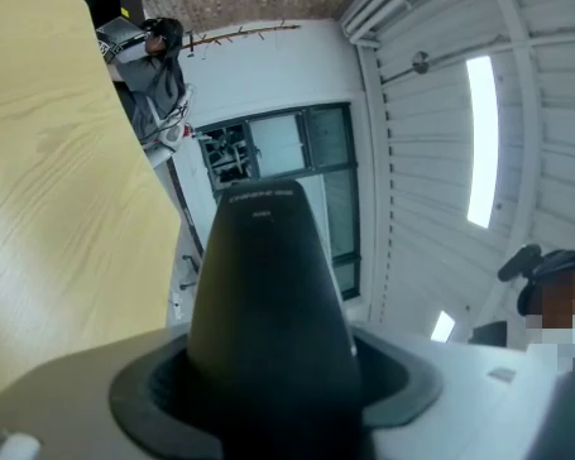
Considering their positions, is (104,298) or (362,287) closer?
(104,298)

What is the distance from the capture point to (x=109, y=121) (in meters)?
0.26

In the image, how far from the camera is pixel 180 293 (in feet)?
5.37

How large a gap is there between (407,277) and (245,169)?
2.84 metres

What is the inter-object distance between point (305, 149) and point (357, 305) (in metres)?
3.02

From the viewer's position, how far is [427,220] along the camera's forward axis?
2036mm

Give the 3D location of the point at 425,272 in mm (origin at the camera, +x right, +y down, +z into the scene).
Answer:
(1817, 550, 2208)

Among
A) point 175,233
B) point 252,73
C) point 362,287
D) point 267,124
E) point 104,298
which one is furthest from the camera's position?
point 362,287

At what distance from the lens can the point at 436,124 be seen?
1.55 meters

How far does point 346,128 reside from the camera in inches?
103.02

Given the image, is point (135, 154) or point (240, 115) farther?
point (240, 115)

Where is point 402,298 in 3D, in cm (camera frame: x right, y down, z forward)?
(187.8, 111.0, 277.5)

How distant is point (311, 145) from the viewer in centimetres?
261.9

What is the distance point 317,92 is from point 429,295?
2987 millimetres

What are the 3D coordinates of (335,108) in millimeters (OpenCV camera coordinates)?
(709, -1758, 2468)

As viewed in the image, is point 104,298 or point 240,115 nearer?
point 104,298

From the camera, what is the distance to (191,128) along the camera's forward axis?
1.90 m

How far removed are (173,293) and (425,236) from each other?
285.8cm

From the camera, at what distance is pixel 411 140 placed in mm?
1964

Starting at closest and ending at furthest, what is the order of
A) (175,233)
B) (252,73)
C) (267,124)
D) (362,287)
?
(175,233)
(252,73)
(267,124)
(362,287)

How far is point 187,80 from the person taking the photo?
67.92 inches

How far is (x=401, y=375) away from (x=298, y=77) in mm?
2730

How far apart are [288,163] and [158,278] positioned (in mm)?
2560
